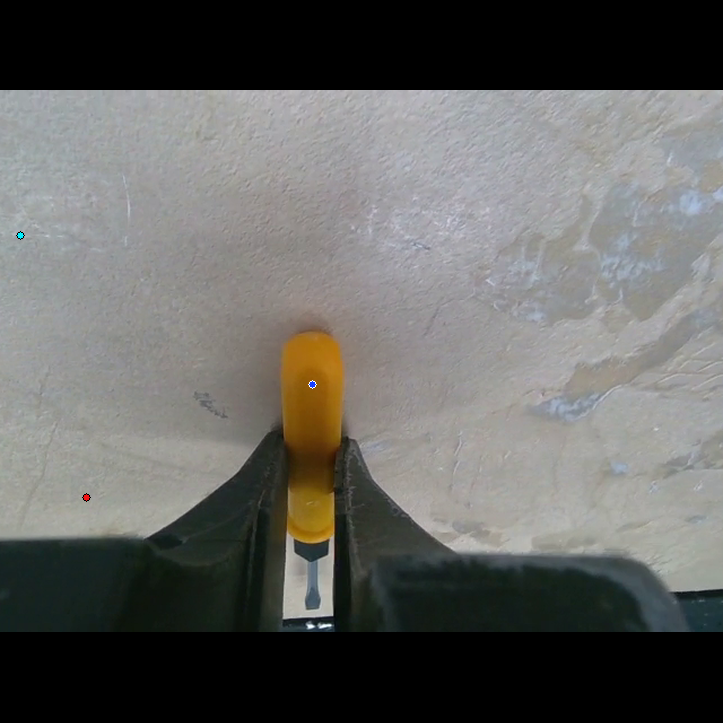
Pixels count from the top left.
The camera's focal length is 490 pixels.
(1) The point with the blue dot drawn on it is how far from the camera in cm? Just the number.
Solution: 12
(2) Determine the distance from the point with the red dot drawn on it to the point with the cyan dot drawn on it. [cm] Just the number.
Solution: 9
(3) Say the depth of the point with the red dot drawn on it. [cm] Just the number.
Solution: 15
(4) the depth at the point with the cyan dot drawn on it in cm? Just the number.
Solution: 10
